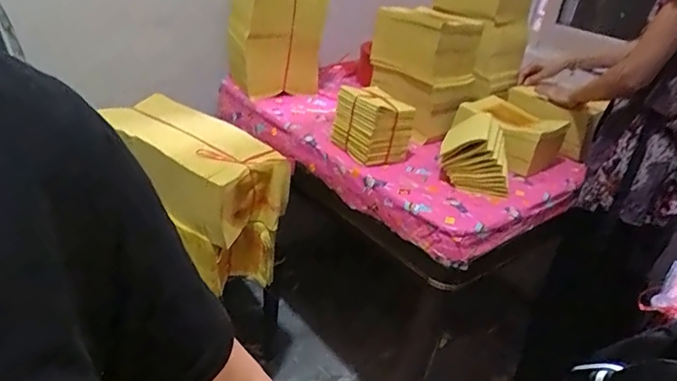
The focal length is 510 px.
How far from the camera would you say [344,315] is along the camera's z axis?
1986 mm

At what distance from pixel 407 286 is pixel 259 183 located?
33.20 inches

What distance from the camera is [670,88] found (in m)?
1.232

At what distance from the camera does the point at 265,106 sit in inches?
57.75

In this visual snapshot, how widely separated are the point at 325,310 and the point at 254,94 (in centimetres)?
95.9

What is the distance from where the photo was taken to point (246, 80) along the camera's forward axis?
1.487 metres

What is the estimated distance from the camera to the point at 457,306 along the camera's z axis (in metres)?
1.941

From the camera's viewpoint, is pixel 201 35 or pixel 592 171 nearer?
pixel 592 171

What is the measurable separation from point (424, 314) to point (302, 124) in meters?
0.824

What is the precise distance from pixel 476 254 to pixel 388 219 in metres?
0.202

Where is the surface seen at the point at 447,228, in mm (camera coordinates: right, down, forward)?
(217, 75, 1004)

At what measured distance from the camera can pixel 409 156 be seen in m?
1.317

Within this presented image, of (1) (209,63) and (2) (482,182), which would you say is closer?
(2) (482,182)

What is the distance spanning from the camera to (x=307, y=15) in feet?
4.750

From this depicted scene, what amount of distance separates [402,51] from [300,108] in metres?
0.349

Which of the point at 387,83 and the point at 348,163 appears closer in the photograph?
the point at 348,163

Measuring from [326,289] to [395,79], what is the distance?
95.9 centimetres

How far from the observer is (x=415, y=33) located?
1311 millimetres

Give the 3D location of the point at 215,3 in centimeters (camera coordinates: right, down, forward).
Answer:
(-38.6, -58.9, 159.2)

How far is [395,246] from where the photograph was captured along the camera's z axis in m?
1.120

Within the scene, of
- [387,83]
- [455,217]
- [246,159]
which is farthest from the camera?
[387,83]

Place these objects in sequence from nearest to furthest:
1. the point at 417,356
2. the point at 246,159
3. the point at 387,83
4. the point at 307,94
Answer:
the point at 246,159, the point at 387,83, the point at 307,94, the point at 417,356

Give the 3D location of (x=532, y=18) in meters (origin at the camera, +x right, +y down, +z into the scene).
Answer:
(0.677, -0.601, 1.769)
